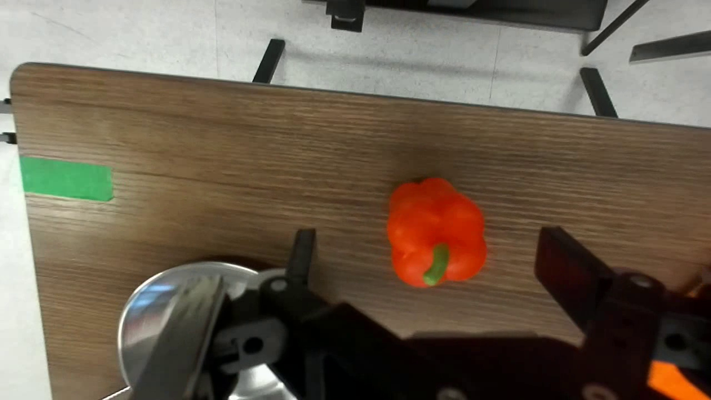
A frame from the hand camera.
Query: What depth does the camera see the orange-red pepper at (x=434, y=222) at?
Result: 7.0 inches.
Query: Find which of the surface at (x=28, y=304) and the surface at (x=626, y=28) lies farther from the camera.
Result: The surface at (x=28, y=304).
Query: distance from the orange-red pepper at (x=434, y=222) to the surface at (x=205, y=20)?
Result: 34.9 inches.
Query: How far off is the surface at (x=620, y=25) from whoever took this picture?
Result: 29.9 inches.
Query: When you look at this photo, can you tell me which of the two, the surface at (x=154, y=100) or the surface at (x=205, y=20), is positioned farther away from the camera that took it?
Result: The surface at (x=205, y=20).
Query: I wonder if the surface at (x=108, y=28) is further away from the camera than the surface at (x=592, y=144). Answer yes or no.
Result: Yes.
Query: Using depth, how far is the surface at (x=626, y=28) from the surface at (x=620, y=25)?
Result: 4.2 inches.
